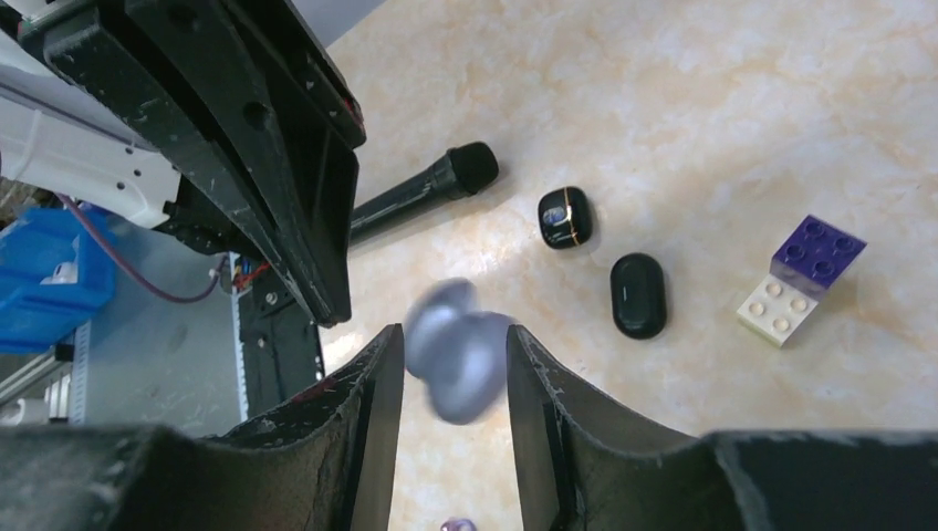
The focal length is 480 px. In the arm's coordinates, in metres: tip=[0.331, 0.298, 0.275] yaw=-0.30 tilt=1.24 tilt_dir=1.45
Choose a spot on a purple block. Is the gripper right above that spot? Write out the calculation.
Purple block: pixel (819, 251)
Going straight down, the gripper lands at: (613, 391)
Gap right in the picture ≈ 0.133 m
Gap up in the picture ≈ 0.065 m
Picture right, in the arm's axes = (cos(yaw), sin(yaw)) = (cos(-0.30), sin(-0.30)) = (0.955, -0.296)
Picture up, in the arm's axes = (-sin(yaw), cos(yaw)) = (0.296, 0.955)
Move = gap right * picture right + gap up * picture up = 0.133 * (0.955, -0.296) + 0.065 * (0.296, 0.955) = (0.146, 0.023) m
New position = tip + move = (0.331, 0.298) + (0.146, 0.023) = (0.477, 0.321) m
Distance to move = sqrt(0.146^2 + 0.023^2) = 0.148 m
Lined up (within 0.02 m)? 0.148 >= 0.02, so no
